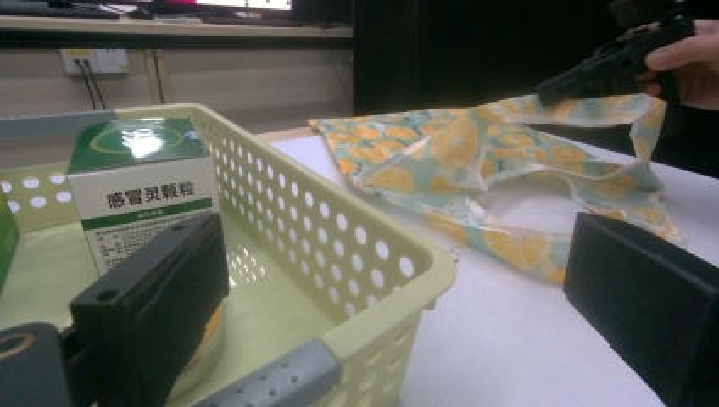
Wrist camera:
Can you tell how far the point at (143,190) is from the camera? Tell me briefly.
=> 218 millimetres, roughly.
How far does the camera sit from the point at (692,33)? Tell me briefly.
=> I'd estimate 310 millimetres.
Which one's nearer, the point at (104,114) or the point at (50,75)? Tell me briefly.
=> I'd say the point at (104,114).
Please report how much more distance separates the camera from the point at (467,90) than from the point at (372,358). Tell me briefly.
=> Roughly 1090 millimetres farther from the camera.
Let me check the distance from the point at (467,90) to the point at (50,75). Tell me briefly.
=> Straight line: 1326 millimetres.
